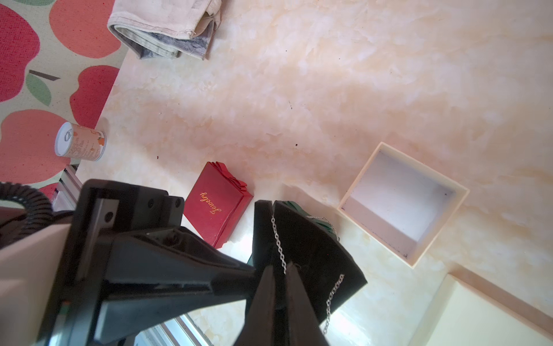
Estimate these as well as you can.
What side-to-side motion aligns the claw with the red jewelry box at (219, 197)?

left 0.082 m

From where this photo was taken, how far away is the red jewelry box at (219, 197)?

0.270 m

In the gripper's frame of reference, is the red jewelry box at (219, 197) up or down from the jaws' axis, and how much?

down 0.068 m

